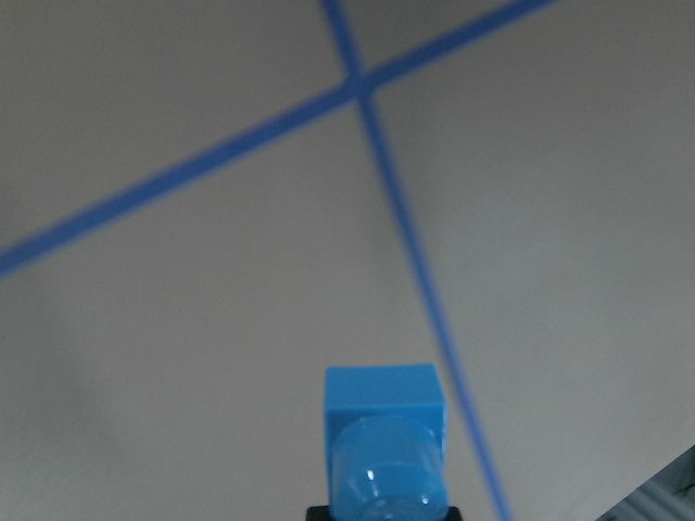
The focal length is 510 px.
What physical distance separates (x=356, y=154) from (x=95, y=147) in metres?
0.130

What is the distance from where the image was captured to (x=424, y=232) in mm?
306

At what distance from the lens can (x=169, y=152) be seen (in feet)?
0.806

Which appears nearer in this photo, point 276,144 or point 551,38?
point 276,144

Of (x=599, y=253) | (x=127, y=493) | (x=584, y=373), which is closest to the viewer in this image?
(x=127, y=493)

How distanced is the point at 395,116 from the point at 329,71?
0.044 m

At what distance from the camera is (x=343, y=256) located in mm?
292

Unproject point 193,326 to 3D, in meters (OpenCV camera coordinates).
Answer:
(-0.083, 0.034, 0.271)

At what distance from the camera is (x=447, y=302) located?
325mm

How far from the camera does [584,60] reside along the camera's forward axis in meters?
0.314

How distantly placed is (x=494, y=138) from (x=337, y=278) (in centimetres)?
12.8

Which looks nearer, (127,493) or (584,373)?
(127,493)

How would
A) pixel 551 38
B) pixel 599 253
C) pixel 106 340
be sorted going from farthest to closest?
pixel 599 253 → pixel 551 38 → pixel 106 340

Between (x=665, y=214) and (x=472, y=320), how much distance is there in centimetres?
17.4

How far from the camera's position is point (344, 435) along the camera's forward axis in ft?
0.423

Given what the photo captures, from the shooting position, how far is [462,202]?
12.19 inches

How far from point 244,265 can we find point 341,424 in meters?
0.156

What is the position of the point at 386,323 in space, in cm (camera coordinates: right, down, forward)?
(2.4, 3.8, 31.3)

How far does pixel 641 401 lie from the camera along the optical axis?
42.1cm

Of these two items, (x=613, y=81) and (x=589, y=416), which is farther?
(x=589, y=416)

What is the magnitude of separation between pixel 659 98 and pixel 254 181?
281 millimetres

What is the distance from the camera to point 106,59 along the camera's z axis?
0.227 m

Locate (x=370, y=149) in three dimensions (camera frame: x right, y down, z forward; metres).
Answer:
(0.013, -0.063, 0.280)
